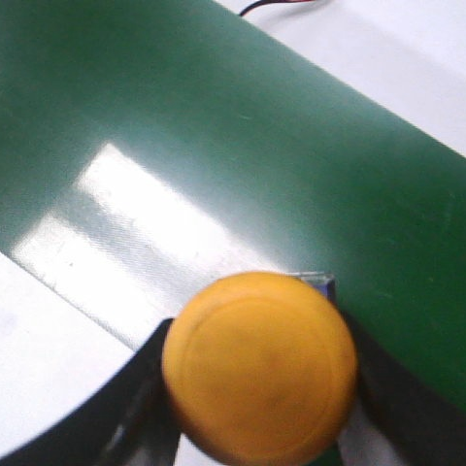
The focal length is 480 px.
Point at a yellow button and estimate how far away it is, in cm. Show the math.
Position in the image: (259, 364)
Edge pixels: (163, 368), (356, 368)
Size in the image = 356 - 163 = 193 px
Real size ≈ 3.6 cm
Distance from the camera = focal length × real size / size in the image = 480 × 3.6 / 193 = 9.0 cm
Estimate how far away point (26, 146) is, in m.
0.221
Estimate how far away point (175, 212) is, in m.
0.210
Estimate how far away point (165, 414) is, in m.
0.091
